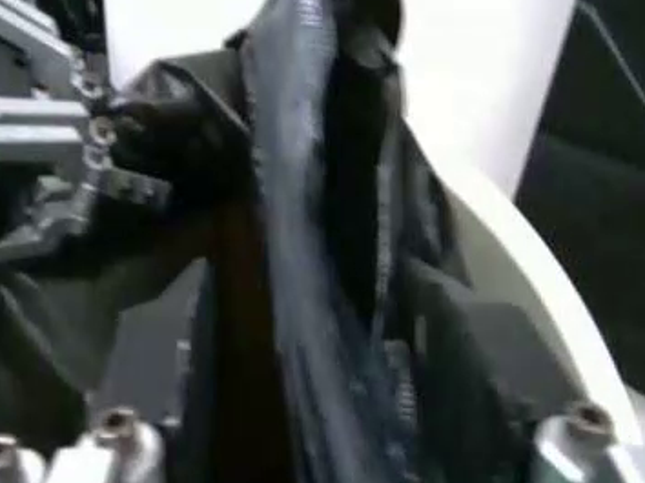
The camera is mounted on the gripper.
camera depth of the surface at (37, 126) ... 172 mm.
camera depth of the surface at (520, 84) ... 448 mm.
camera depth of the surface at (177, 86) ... 223 mm.
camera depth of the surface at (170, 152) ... 226 mm.
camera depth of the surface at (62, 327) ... 194 mm.
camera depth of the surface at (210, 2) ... 662 mm.
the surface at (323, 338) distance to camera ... 127 mm.
